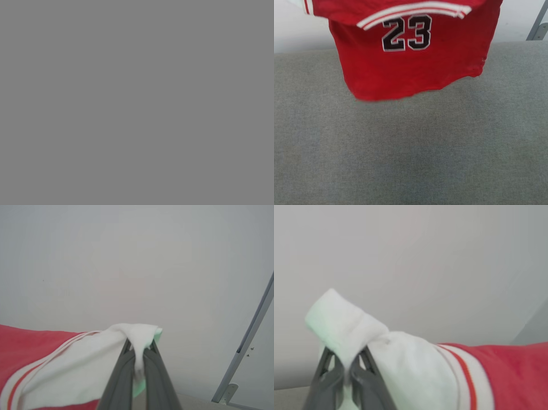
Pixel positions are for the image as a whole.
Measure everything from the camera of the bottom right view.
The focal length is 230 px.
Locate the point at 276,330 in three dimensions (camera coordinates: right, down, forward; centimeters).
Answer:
(-28.6, 5.0, 43.3)

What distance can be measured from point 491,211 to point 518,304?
0.959 ft

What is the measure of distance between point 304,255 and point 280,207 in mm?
85

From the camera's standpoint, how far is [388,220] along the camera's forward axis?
0.374 m

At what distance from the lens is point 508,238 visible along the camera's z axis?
49.1cm

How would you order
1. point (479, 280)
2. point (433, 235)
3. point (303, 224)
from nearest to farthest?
point (303, 224), point (433, 235), point (479, 280)

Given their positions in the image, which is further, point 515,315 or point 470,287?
point 515,315

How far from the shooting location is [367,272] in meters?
0.423

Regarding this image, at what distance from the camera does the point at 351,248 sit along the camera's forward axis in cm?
37.9

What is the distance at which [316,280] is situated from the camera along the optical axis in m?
0.393

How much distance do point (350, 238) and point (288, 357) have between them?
336mm

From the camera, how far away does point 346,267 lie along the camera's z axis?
0.399 m

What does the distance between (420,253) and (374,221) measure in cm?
11.4

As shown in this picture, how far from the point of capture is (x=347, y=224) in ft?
1.150

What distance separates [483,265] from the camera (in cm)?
51.7

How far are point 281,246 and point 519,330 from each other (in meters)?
0.673

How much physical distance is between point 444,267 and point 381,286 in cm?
13.0

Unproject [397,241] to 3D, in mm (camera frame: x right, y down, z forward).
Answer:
(-25, -116, 405)

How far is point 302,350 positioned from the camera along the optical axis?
49.9 centimetres

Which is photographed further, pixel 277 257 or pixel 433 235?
pixel 433 235

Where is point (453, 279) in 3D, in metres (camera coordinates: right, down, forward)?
(0.084, -0.059, 0.512)

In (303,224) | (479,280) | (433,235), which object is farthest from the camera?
(479,280)
